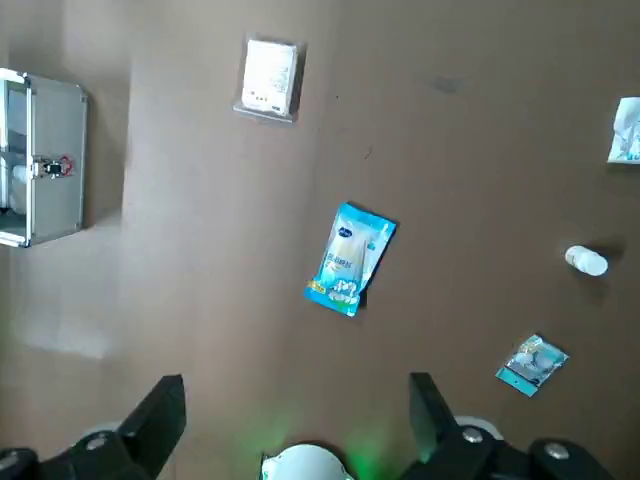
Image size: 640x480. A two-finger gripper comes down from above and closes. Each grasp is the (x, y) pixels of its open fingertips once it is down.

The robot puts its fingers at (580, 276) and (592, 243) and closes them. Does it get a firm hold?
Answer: Yes

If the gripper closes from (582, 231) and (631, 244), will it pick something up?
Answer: No

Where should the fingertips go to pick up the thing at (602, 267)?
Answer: [[574, 274], [596, 245]]

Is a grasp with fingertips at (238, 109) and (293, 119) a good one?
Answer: No

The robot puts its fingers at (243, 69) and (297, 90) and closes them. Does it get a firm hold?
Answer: Yes

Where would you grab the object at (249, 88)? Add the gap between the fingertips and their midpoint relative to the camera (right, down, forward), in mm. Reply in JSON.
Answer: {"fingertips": [[242, 74], [299, 83]], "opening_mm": 90, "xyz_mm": [-77, -247, 587]}

